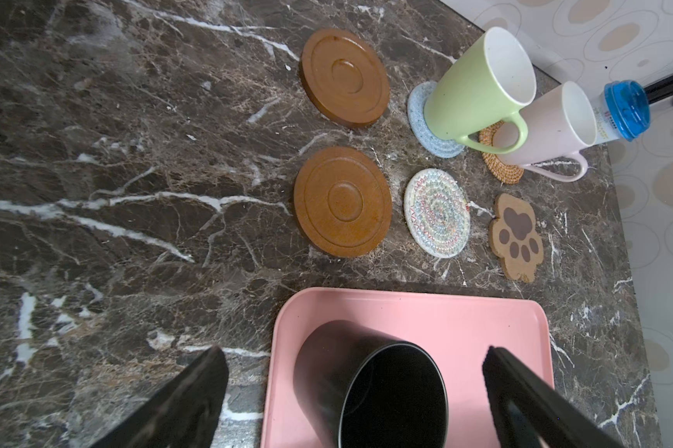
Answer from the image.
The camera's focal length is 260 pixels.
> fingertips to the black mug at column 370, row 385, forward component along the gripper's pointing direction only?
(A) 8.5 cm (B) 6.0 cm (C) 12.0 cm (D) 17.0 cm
(A)
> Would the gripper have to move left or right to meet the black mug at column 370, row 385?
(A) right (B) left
(A)
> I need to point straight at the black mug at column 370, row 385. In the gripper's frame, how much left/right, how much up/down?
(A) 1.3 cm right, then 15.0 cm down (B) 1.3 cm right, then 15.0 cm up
(A)
